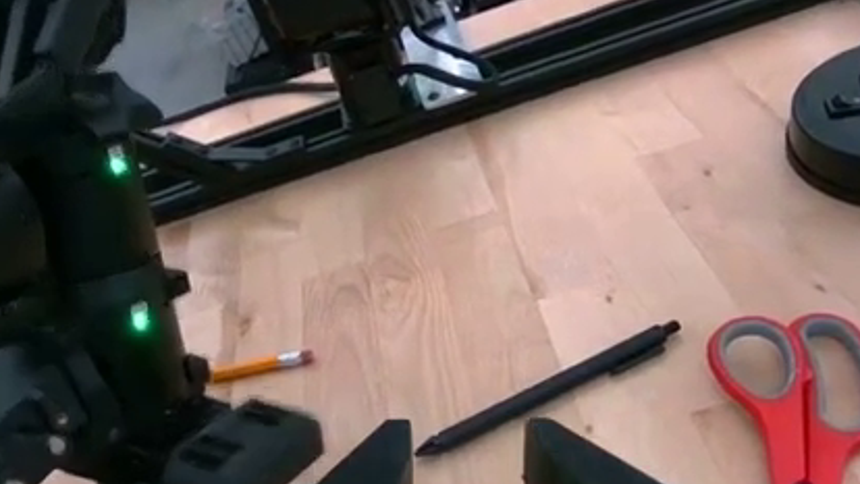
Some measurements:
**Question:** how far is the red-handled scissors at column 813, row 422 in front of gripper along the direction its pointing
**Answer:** ~151 mm.

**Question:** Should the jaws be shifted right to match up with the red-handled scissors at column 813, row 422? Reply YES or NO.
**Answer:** YES.

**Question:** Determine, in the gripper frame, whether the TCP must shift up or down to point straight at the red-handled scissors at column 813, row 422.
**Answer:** Down.

